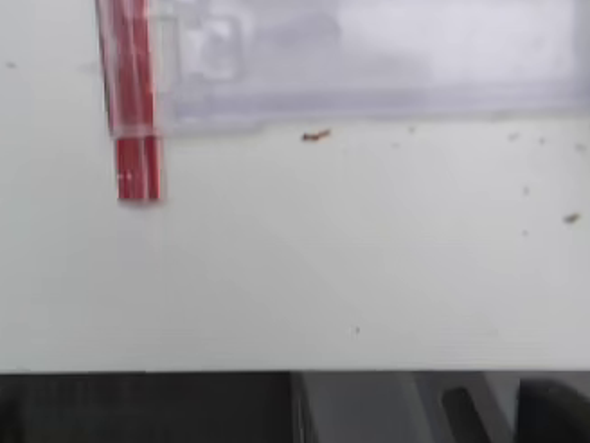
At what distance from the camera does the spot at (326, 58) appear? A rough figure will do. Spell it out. Twenty-one centimetres
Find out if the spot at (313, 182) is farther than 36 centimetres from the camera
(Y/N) N
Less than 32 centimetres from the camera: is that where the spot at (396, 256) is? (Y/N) Y
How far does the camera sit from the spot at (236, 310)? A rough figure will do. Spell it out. Twenty-three centimetres
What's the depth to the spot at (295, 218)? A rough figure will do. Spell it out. Twenty-three centimetres
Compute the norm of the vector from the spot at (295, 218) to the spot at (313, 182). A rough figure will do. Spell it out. One centimetre
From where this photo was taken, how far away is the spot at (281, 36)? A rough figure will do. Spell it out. Twenty-one centimetres
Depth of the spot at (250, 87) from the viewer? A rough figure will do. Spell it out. Twenty-one centimetres
